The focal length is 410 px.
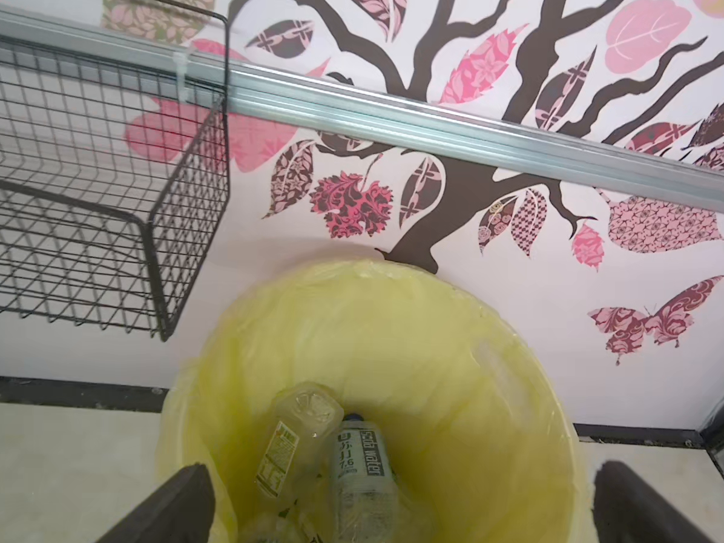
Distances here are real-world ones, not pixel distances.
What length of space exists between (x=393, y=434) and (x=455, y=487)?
9.6 centimetres

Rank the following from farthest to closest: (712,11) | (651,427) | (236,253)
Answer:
(651,427) → (236,253) → (712,11)

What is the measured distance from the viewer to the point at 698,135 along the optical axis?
0.363 meters

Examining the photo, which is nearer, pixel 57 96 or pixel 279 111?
pixel 279 111

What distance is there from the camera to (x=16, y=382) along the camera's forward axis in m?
0.561

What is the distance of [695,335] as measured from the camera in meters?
0.574

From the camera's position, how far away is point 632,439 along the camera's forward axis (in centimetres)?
66.2

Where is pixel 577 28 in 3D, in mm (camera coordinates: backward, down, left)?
(-306, -183, -174)

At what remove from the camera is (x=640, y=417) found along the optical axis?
0.680m

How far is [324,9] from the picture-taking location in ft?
0.995

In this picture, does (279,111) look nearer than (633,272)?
Yes

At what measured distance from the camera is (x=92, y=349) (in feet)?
1.784

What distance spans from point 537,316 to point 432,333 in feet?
0.718

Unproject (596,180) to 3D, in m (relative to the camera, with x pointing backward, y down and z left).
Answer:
(-0.343, -0.077, -0.212)

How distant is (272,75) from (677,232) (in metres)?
0.473

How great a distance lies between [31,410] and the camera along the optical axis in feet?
1.747

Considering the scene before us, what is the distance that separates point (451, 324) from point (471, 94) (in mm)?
196
